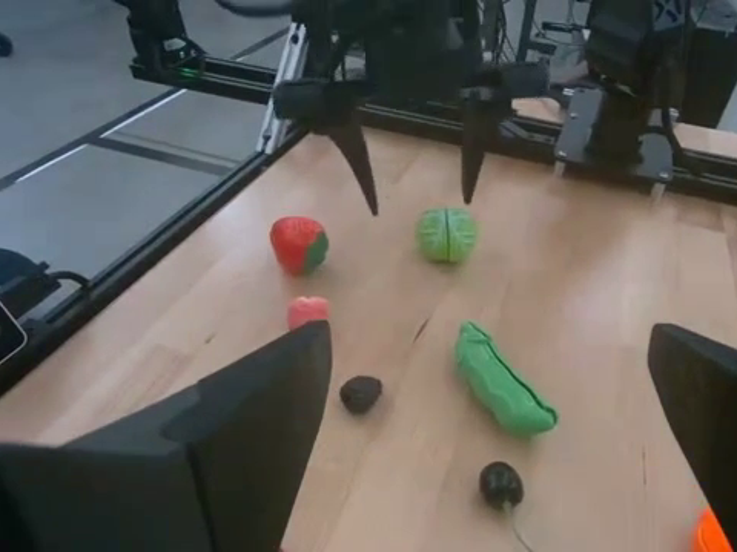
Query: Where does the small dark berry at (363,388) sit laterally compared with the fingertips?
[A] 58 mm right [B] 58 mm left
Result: B
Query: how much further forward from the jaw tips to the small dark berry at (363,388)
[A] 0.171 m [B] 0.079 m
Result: A
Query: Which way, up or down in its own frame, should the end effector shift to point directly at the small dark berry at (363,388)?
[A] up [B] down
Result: B
